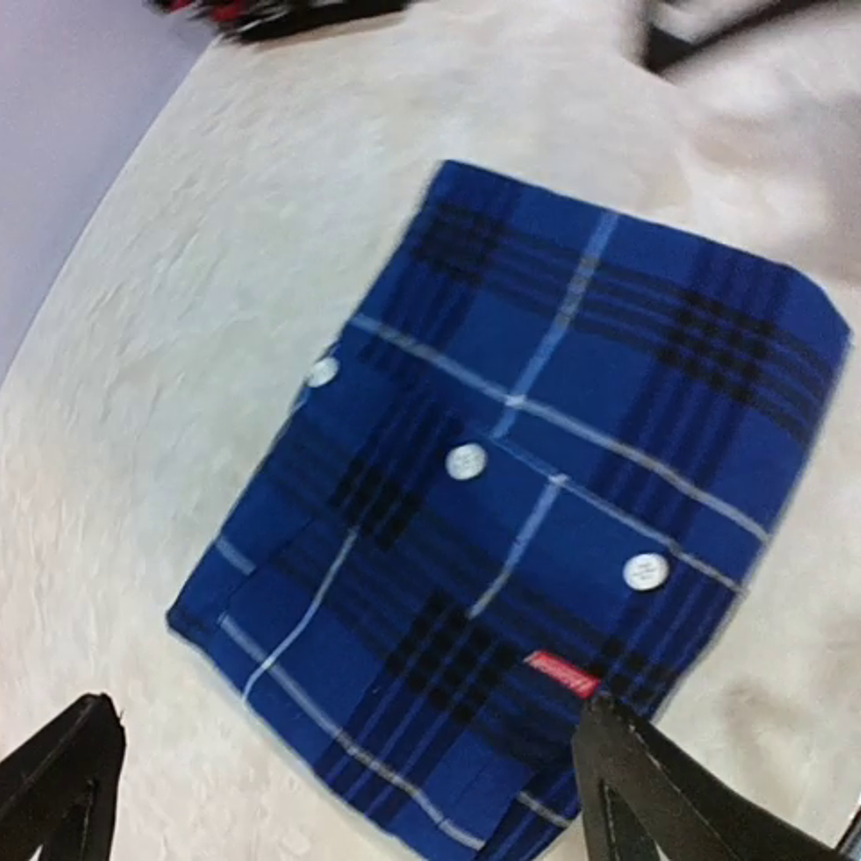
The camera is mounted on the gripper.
Robot, how far forward along the gripper's axis is the plaid cloth at (418, 619) from your fingertips? Answer in a sentence.
Along the gripper's pointing direction, the plaid cloth at (418, 619) lies ahead of the fingertips by 4.0 inches.

How deep is the white button at (646, 569) relative to the fingertips, in the gripper's pointing direction? Answer in a sentence.
Measured along the approach axis, the fingertips are short of the white button at (646, 569) by 3.3 inches.

What side-to-side motion aligns the claw with the plaid cloth at (418, 619)? Answer in a sentence.
The left/right gap between the gripper fingers and the plaid cloth at (418, 619) measures 1.0 inches right.

I'm aiming for the white button at (646, 569): left or right from here? Answer in a sentence.
The side of the gripper that the white button at (646, 569) is on is the right.

